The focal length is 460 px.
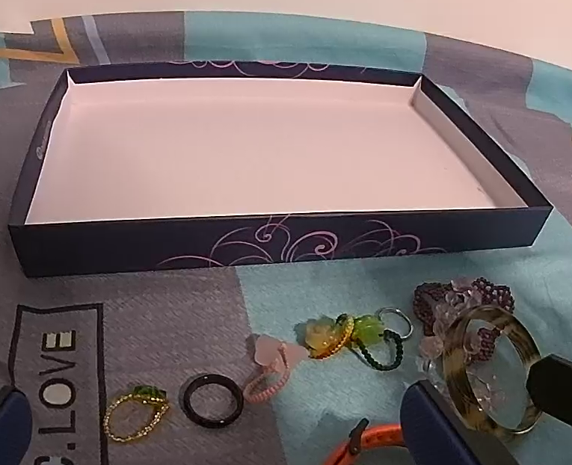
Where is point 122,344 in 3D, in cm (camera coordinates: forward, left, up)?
(17.5, 6.6, -4.6)

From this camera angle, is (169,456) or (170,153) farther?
(170,153)

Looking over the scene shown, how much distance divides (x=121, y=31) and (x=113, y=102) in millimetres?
101

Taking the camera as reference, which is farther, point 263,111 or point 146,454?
point 263,111

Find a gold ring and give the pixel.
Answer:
[135,414]

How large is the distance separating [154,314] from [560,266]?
24.6 cm

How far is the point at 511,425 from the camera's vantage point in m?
0.17

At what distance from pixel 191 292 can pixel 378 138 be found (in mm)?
198

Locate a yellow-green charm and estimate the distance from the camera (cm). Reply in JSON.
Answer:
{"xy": [342, 335], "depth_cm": 18.5}

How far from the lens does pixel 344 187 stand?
278 mm

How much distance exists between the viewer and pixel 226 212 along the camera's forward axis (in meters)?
0.24

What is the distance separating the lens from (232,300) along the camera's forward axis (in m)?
0.20

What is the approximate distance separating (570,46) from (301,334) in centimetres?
58.6

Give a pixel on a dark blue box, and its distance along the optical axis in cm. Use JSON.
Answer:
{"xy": [77, 254], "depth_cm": 18.8}

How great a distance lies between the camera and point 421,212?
0.22 meters

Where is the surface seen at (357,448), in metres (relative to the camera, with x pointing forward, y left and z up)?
(0.140, -0.026, -0.071)

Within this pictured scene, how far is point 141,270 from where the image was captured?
0.20 m

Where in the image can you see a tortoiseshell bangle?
(492, 374)

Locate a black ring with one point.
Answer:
[211, 402]

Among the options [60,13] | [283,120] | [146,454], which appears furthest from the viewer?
[60,13]

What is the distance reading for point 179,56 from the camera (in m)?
0.40

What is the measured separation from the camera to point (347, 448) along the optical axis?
0.14 m
